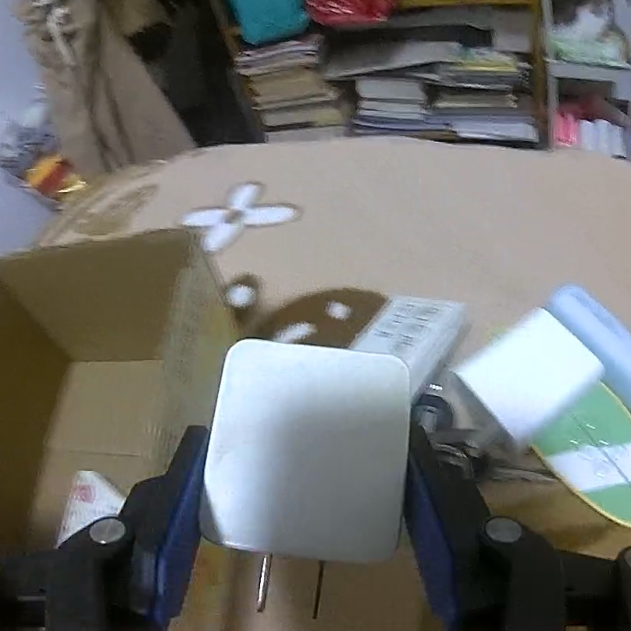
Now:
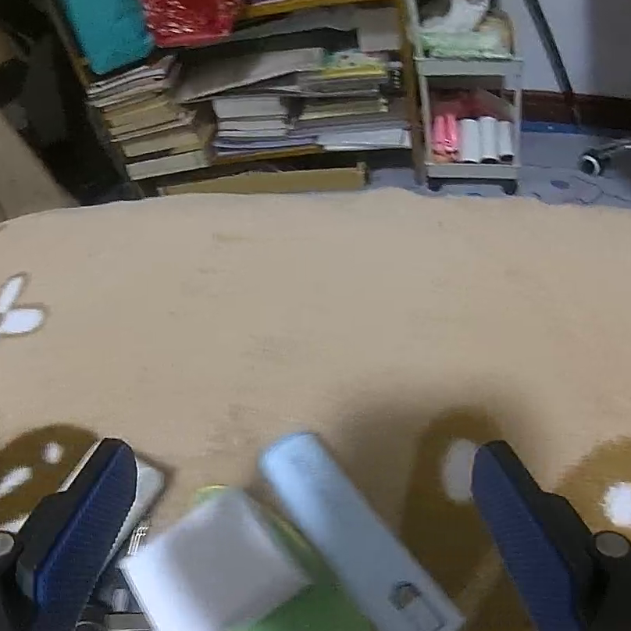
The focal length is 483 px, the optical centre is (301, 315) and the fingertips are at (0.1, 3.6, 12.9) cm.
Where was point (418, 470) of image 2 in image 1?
out of view
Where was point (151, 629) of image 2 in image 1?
[484, 427]
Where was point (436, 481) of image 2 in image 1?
out of view
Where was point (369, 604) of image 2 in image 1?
out of view
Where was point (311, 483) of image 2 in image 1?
[591, 312]
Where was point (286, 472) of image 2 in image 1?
[572, 305]
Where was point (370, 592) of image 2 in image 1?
out of view
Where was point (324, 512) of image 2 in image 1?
[604, 331]
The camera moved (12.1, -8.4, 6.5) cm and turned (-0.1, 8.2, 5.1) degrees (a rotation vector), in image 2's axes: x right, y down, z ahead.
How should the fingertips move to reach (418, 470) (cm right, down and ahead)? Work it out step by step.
In image 1: out of view, so can't triangulate
Depth ≈ 20.4 cm
Right of the camera ≈ 5.2 cm
Down from the camera ≈ 6.9 cm
Offset = (right, down, depth) - fingertips = (5.2, 6.9, 20.4) - (0.1, 3.6, 12.9) = (5.1, 3.3, 7.5) cm
Would the fingertips close on that exact spot? no
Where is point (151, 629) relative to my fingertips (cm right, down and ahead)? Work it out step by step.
In image 1: (484, 427)
Lens distortion: too large to triangulate
Depth ≈ 17.4 cm
Right of the camera ≈ -6.7 cm
Down from the camera ≈ 14.0 cm
Offset = (right, down, depth) - fingertips = (-6.7, 14.0, 17.4) - (0.1, 3.6, 12.9) = (-6.8, 10.4, 4.5) cm
Would the fingertips close on that exact spot? no
